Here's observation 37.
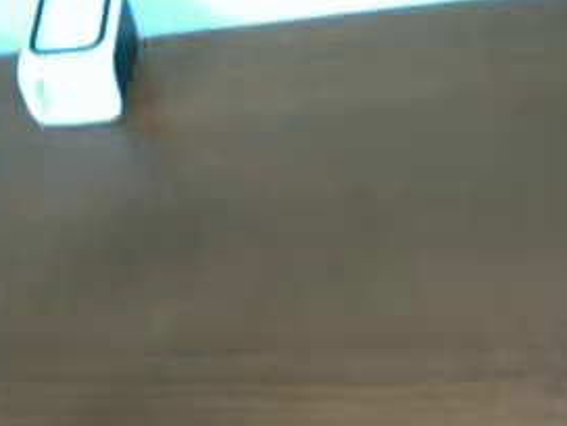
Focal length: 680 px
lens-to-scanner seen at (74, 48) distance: 589 mm
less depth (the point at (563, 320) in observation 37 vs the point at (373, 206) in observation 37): the point at (563, 320) in observation 37
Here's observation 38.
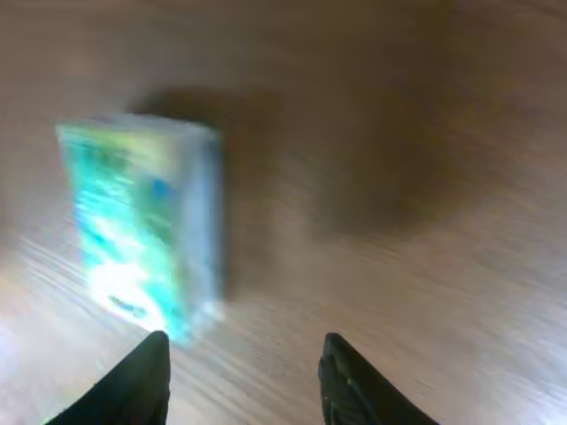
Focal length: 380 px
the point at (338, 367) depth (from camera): 79 mm
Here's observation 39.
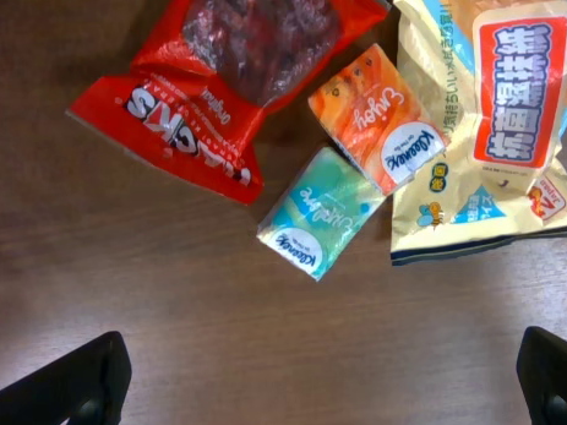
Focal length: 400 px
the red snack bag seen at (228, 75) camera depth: 228 mm
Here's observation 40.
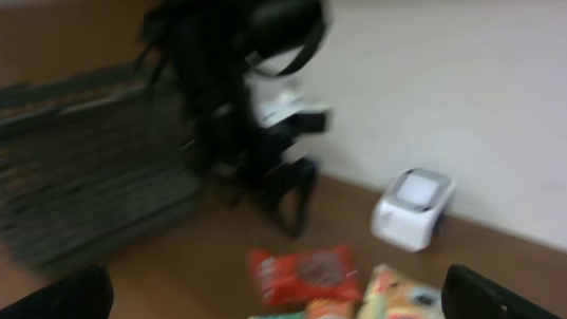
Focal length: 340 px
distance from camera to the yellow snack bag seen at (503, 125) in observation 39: 229 mm
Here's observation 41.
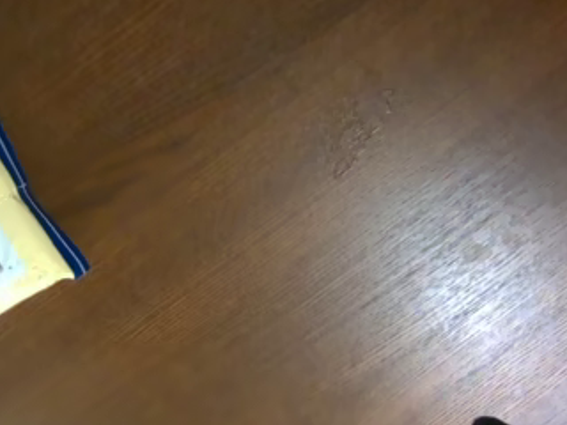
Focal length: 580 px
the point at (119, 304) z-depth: 336 mm
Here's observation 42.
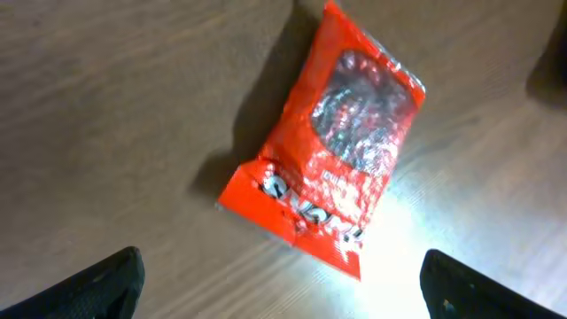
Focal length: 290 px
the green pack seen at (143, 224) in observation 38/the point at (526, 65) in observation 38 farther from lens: the green pack seen at (143, 224) in observation 38
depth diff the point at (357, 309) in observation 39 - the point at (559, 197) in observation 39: 67 mm
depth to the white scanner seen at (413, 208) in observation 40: 558 mm
